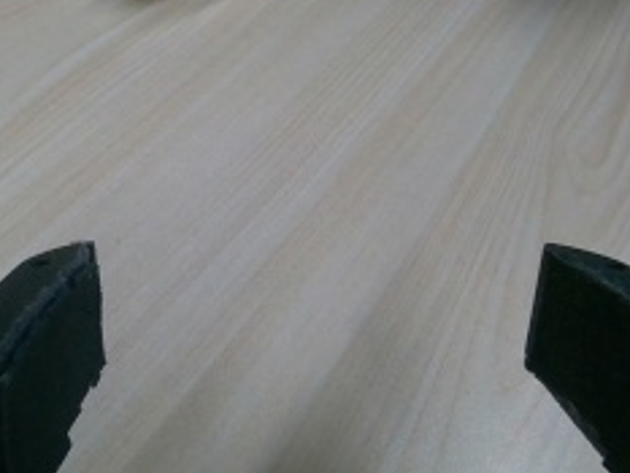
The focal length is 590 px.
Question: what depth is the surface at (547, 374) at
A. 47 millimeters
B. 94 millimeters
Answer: B

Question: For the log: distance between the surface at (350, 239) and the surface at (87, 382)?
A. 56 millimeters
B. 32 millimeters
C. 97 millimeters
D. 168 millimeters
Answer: C

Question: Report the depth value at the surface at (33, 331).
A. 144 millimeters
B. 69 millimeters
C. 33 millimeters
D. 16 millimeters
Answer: B

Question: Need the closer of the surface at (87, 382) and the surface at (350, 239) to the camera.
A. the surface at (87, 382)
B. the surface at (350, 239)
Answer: A

